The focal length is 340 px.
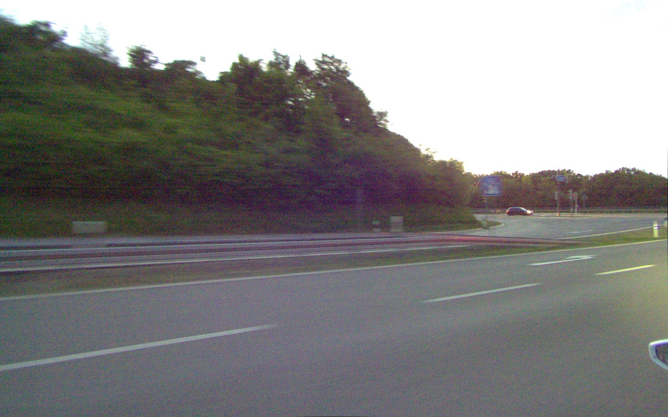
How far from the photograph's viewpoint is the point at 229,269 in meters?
9.56

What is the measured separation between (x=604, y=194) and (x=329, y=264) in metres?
81.4

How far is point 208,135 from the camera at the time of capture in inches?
962

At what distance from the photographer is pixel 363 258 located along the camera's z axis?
11.8 metres

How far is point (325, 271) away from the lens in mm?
9581

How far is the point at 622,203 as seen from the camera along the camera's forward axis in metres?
68.2

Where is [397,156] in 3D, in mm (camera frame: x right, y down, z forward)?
(5465, -4699, 30654)

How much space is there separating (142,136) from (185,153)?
2.61 metres

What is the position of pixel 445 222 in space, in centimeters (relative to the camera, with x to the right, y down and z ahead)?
(981, 97, 3095)

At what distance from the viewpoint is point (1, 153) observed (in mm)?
17158

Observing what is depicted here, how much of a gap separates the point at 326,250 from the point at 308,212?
1498 cm

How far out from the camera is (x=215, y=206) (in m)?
21.9

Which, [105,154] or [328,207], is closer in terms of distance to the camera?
[105,154]

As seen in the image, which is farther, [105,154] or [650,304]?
[105,154]

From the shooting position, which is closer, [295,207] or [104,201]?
[104,201]

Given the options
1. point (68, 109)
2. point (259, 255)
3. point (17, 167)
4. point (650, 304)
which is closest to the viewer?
point (650, 304)

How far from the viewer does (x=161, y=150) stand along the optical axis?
21.3 m

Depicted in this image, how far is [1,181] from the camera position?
1674 cm

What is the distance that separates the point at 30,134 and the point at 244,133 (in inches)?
502

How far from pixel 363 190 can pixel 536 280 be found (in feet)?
66.4

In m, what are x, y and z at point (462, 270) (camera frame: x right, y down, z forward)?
(3.59, 1.62, 9.75)

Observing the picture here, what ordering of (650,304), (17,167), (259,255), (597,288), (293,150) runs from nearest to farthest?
(650,304)
(597,288)
(259,255)
(17,167)
(293,150)

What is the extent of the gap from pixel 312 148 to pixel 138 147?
36.5 feet
